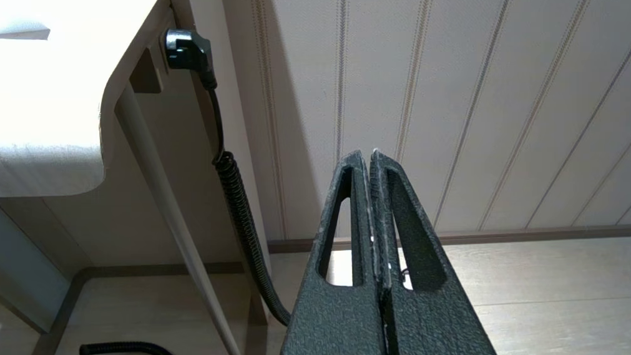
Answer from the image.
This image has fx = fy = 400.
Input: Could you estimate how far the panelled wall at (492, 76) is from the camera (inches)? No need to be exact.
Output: The panelled wall at (492, 76) sits about 31 inches away.
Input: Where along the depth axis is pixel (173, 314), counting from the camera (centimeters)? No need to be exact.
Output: Depth: 124 centimeters.
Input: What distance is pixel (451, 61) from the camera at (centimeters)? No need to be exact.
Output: The camera is 75 centimeters from pixel (451, 61).
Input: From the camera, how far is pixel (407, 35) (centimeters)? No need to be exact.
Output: Approximately 70 centimeters.
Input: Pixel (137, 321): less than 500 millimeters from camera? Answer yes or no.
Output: no
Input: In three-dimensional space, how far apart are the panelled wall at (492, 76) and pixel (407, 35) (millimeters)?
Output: Close to 214 millimeters.
